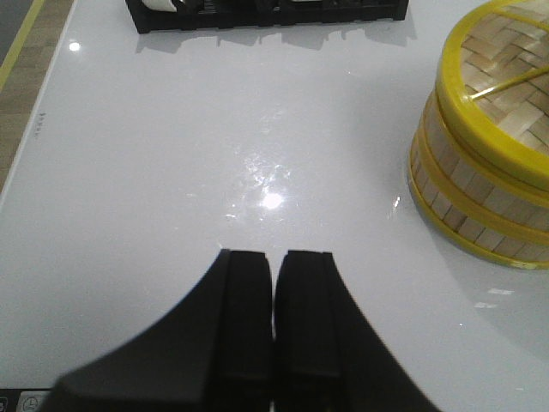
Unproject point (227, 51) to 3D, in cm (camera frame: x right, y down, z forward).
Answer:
(-6.9, -19.7, 61.3)

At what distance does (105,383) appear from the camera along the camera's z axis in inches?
2.46

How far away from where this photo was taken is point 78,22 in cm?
66.8

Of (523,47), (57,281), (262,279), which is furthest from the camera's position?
(57,281)

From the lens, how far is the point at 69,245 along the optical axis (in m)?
0.461

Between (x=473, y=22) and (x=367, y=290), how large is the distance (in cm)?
27.0

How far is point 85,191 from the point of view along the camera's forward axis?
1.636 ft

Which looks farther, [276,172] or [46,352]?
[276,172]

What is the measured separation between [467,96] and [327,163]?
0.181 metres

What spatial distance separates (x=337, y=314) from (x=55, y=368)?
0.398 m

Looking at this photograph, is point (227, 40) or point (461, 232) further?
point (227, 40)

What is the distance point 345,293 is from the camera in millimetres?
96

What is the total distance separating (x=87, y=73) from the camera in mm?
606

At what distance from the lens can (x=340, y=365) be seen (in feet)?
0.243

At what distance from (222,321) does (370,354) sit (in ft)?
0.094

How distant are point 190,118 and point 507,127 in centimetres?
36.5

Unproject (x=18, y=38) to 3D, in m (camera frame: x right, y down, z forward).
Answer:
(-1.134, -0.656, 1.871)

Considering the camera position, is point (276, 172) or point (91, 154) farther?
point (91, 154)

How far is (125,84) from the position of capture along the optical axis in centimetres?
59.0

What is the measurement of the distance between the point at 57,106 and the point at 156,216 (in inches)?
9.45

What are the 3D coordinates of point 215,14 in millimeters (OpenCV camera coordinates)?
(-87, -253, 620)

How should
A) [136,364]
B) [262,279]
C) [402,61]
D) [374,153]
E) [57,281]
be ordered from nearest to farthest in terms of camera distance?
[136,364] < [262,279] < [57,281] < [374,153] < [402,61]

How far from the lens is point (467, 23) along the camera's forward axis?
0.392m
